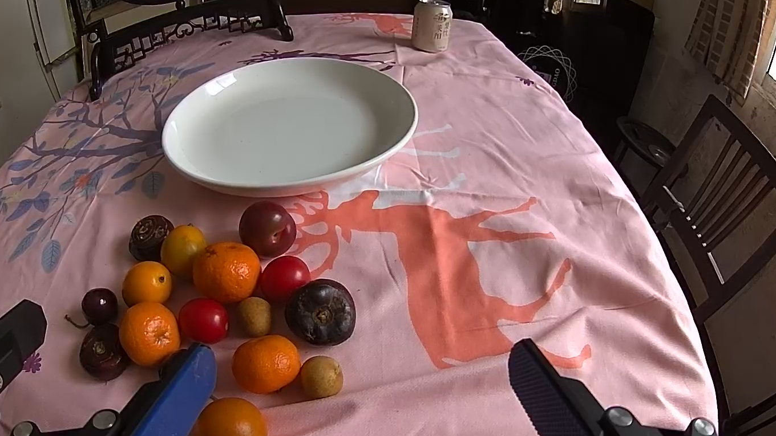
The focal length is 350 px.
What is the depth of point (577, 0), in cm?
177.7
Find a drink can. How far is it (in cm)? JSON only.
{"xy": [431, 29], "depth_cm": 49.3}
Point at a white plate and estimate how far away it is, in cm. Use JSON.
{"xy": [298, 125], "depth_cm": 34.6}
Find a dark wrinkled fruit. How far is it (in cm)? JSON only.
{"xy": [319, 313], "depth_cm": 19.7}
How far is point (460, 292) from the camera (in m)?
0.233
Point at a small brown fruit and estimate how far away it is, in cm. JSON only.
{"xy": [323, 377], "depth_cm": 17.4}
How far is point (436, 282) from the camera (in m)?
0.238
